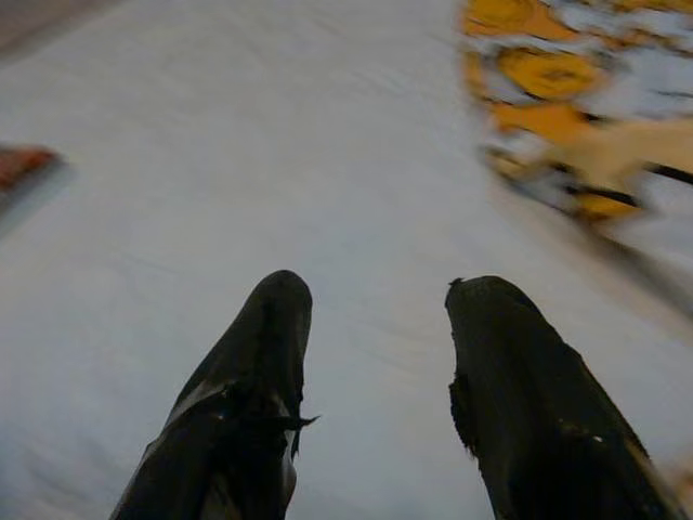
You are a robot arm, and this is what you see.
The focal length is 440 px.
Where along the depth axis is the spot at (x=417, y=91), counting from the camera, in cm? About 51.0 centimeters
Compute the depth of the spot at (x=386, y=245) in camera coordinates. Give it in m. About 0.339 meters
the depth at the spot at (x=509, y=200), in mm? About 361 millimeters
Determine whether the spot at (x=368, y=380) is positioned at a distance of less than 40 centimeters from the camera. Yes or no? Yes
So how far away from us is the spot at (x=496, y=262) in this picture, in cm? About 31.7 centimeters
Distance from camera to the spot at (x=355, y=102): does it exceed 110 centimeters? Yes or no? No
